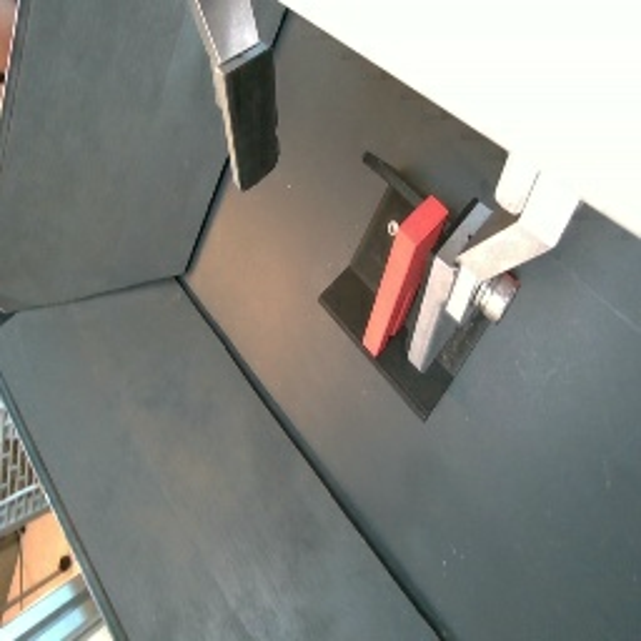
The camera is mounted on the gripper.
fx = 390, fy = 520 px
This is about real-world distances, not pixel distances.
Query: Between the spot at (414, 604) and the spot at (138, 487), how far is it?
Result: About 11.1 in
Query: Between the spot at (517, 329) and the spot at (46, 354), how far is it?
Result: About 19.2 in
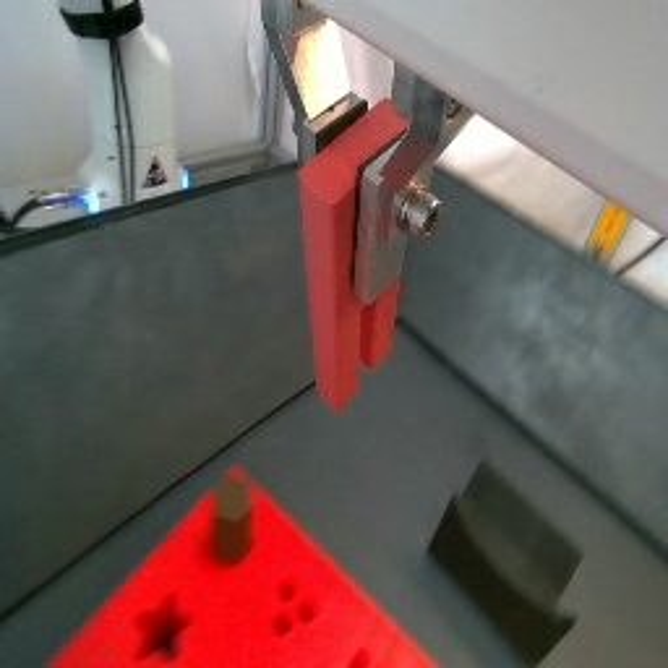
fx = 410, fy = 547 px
Query: Between the spot at (371, 285) and the spot at (551, 288), how far is it?
Result: About 21.7 in
Query: Between the spot at (30, 557) and the spot at (152, 337), how far is it?
Result: About 6.8 in
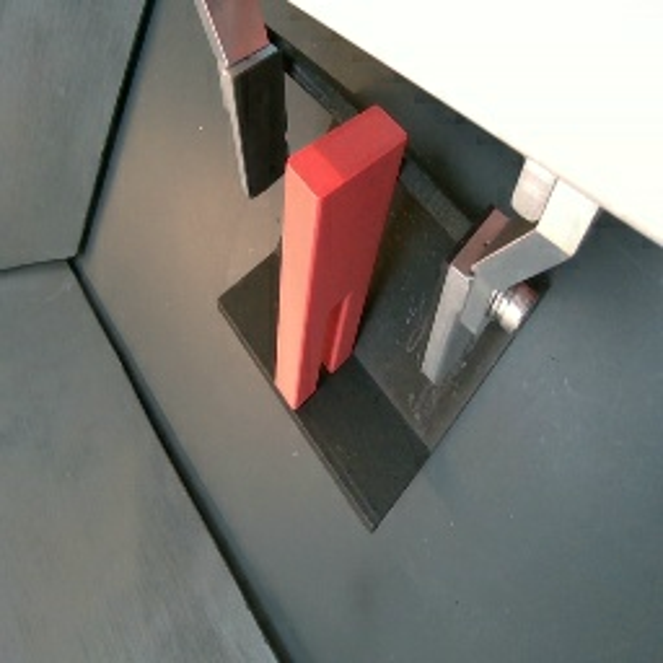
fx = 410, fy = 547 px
Query: Between the spot at (172, 187) and the spot at (363, 66), how far is it?
Result: About 6.1 in
Query: Between the spot at (236, 322) and the spot at (418, 104), how far is it?
Result: About 4.8 in
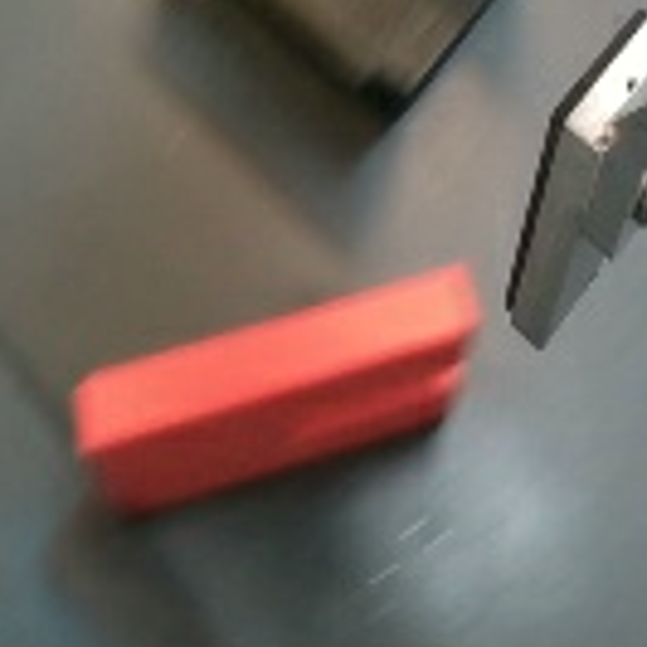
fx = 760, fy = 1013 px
Query: Between the spot at (381, 143) and the spot at (445, 119), how far is it?
Result: About 1.0 in
Query: Between the spot at (51, 85) and the spot at (265, 401), how far is it?
Result: About 5.8 in
